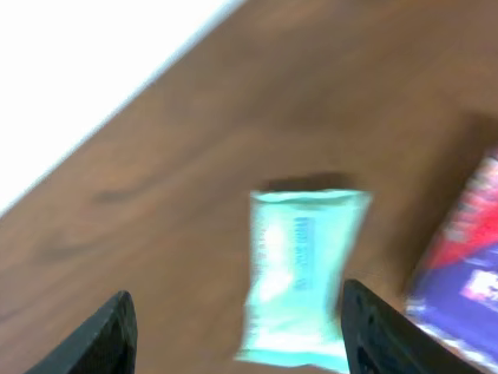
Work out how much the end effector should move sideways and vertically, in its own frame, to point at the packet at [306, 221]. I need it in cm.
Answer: right 6.0, then down 8.3
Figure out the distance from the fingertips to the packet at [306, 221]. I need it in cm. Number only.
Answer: 21.2
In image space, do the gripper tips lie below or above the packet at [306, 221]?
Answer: below
